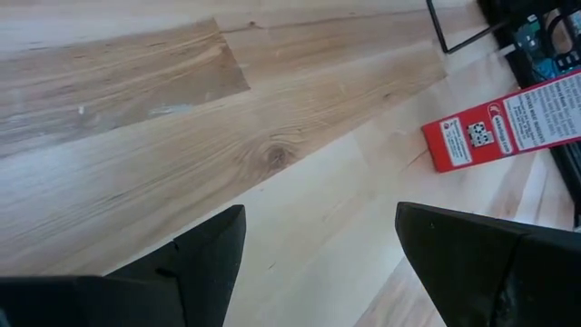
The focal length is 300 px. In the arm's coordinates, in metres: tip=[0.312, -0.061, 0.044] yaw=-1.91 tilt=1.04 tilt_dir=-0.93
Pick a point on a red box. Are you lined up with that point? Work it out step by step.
Red box: pixel (527, 122)
Where the gripper would land if lowered straight down: (264, 232)
Gap right in the image ≈ 0.141 m
Gap up in the image ≈ 0.079 m
Image right, in the arm's axes = (cos(yaw), sin(yaw)) = (cos(-1.91), sin(-1.91)) = (-0.333, -0.943)
Image up, in the arm's axes = (-sin(yaw), cos(yaw)) = (0.943, -0.333)
Move = gap right × image right + gap up × image up = 0.141 × (-0.333, -0.943) + 0.079 × (0.943, -0.333) = (0.028, -0.159) m
Target = tip + move = (0.312, -0.061) + (0.028, -0.159) = (0.340, -0.220) m
Distance to move = √(0.028² + (-0.159)²) = 0.161 m
Lined up (within 0.02 m)? 0.161 ≥ 0.02, so no
